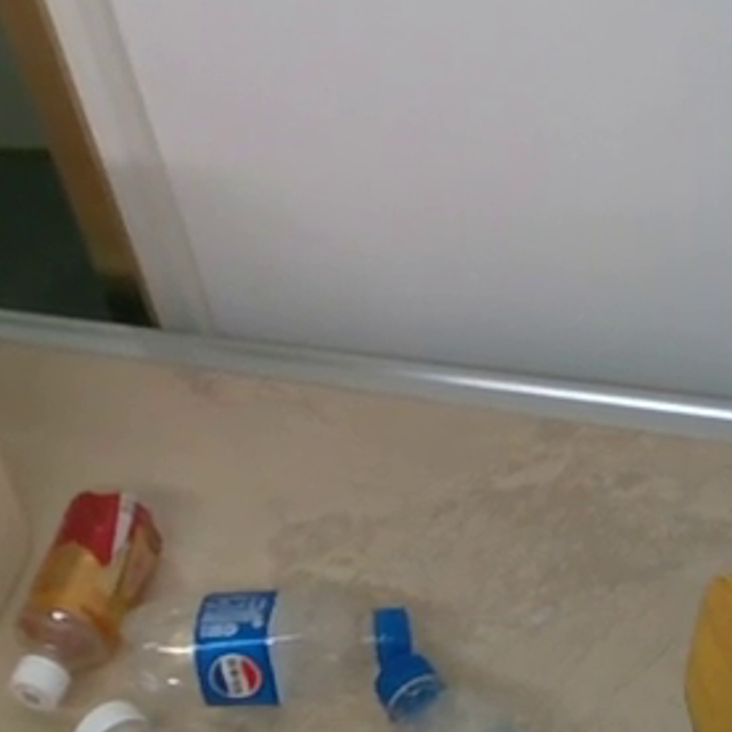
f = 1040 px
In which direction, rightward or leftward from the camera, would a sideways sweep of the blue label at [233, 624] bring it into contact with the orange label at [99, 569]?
leftward

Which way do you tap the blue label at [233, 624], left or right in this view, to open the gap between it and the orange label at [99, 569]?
right

